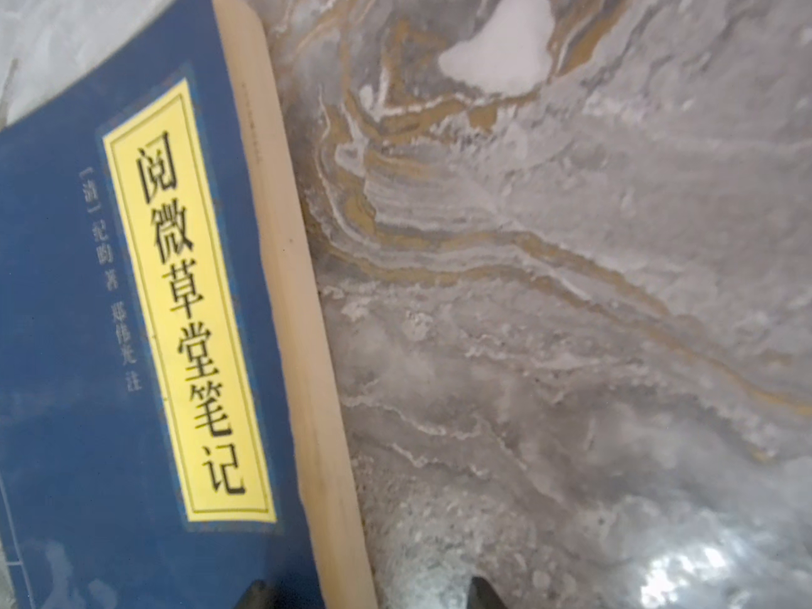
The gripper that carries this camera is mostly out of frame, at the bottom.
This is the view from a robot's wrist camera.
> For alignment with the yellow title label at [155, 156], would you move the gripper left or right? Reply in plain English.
From the hand's current position, the yellow title label is to the left.
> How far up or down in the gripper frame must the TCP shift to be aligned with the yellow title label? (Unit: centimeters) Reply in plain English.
In the wrist view, the vertical jog that puts the tool tip in line with the yellow title label is 8.4 cm up.
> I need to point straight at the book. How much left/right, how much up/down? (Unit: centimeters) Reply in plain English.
For a straight-on approach to the book, shift the end effector 6.7 cm to the left and 6.8 cm up.
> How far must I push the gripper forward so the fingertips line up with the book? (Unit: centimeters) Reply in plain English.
The axial distance from the jaws to the book is 4.8 cm.
